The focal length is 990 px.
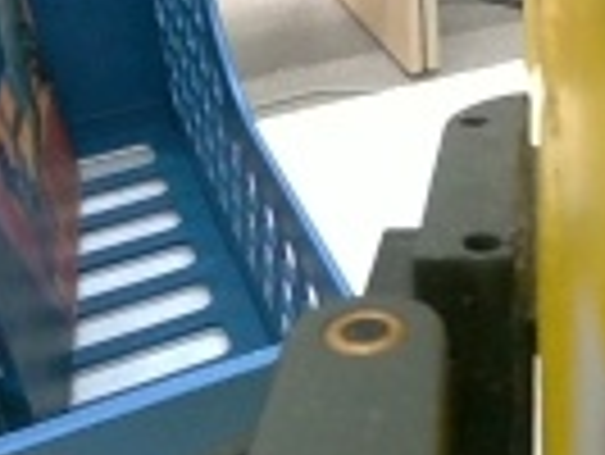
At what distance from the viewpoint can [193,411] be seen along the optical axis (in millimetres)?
179

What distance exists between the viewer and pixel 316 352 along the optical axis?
75 mm

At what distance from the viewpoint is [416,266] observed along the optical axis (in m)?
0.09

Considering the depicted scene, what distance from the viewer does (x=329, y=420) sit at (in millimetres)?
68

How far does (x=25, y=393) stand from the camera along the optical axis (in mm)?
260

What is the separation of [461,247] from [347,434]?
25 millimetres

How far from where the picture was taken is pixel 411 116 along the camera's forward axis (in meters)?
0.43

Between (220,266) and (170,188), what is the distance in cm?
5.6

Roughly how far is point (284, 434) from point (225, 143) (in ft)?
0.77

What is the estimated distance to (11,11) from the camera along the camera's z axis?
35.0cm

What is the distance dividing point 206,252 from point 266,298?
6.1 centimetres

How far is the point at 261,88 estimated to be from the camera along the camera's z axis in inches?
74.19

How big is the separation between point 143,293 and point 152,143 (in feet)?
0.30

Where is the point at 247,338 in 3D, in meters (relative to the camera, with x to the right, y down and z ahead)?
(-0.015, 0.033, 0.320)

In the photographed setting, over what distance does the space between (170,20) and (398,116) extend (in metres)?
0.11

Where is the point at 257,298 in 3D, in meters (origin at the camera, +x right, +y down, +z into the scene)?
(-0.012, 0.021, 0.324)

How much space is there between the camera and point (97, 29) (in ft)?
1.32

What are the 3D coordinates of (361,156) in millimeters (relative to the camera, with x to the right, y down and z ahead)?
(24, -28, 404)
